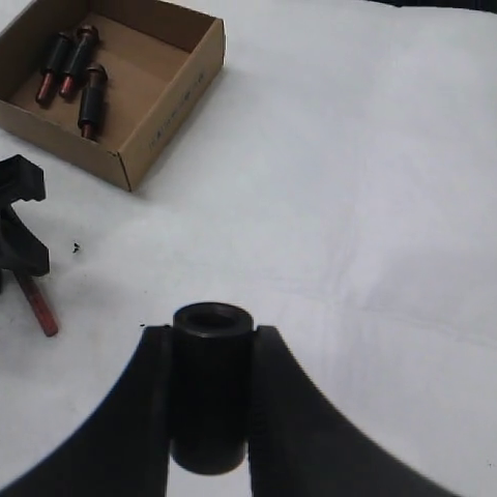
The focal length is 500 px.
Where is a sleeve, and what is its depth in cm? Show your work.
Pixel: (211, 403)
Edge pixels: (207, 475), (215, 303)
Span in the image = sqrt((215 - 207)**2 + (475 - 303)**2) = 172 px
True span ~ 3.7 cm
Distance = focal length * true span / span in the image = 500 * 3.7 / 172 = 10.8 cm
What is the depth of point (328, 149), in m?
0.42
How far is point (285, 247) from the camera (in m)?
0.38
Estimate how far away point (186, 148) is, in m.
0.42
